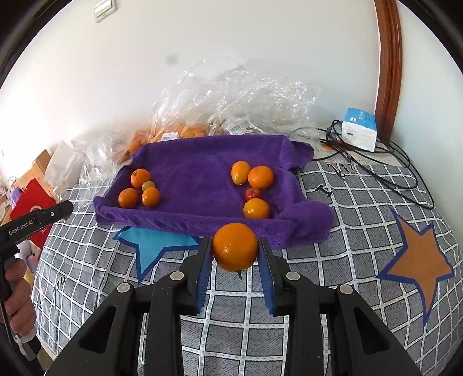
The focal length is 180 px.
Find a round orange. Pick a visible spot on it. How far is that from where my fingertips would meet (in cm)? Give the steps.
Where the fingertips would meet: at (236, 246), depth ≈ 12.9 cm
Round orange: at (233, 242), depth ≈ 10.7 cm
Forward = object depth - fingertip depth = 10.7 - 12.9 = -2.2 cm
Right of the fingertips ≈ -0.2 cm
Down from the fingertips ≈ -0.9 cm
Distance = √(forward² + right² + down²) = √((-2.2)² + (-0.2)² + (-0.9)²) = 2.4 cm
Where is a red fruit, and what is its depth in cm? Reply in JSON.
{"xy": [251, 192], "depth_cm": 25.5}
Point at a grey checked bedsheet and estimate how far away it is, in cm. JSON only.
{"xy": [233, 337], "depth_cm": 14.4}
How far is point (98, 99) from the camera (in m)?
0.408
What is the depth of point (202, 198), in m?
0.284
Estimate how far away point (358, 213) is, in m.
0.221
